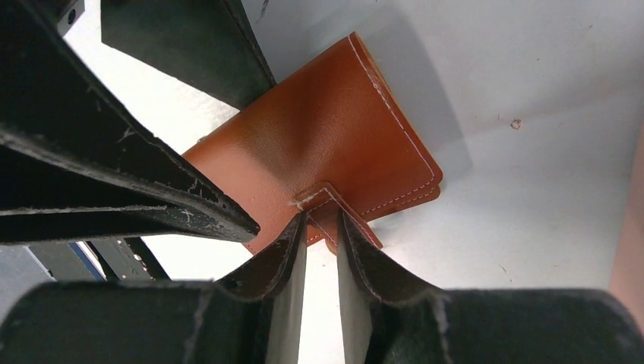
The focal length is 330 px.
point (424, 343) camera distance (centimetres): 3.6
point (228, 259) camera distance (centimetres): 22.1
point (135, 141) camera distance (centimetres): 7.5
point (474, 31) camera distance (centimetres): 12.2
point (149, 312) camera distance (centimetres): 3.1
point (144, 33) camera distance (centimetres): 12.5
